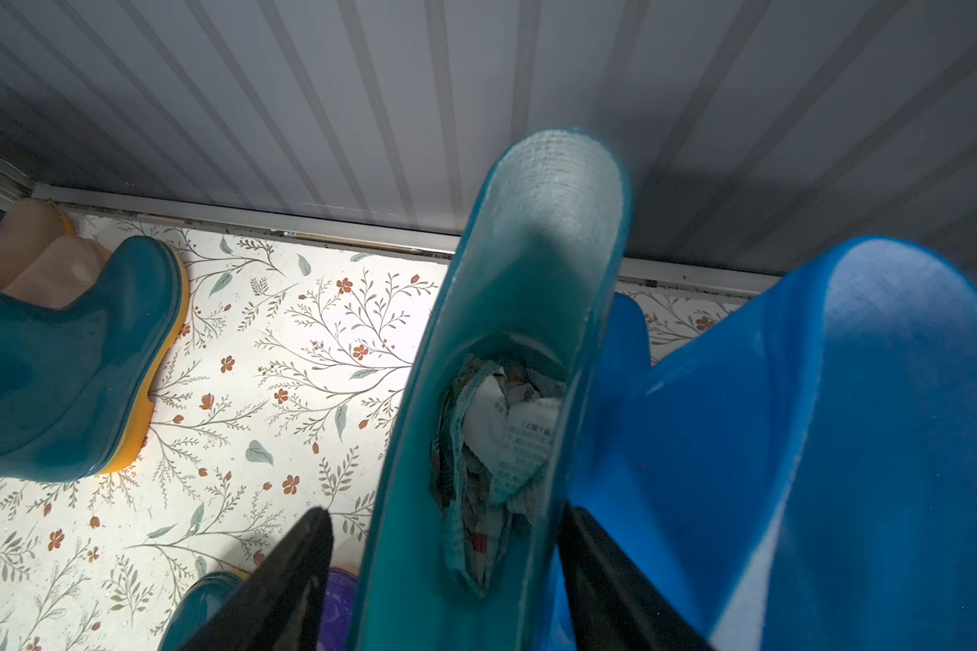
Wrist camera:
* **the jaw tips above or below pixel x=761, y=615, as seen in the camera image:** Above.
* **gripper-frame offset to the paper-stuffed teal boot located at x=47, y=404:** Left: 33 centimeters, down: 10 centimeters, forward: 17 centimeters.
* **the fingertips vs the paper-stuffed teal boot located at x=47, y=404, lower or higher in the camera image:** Lower.
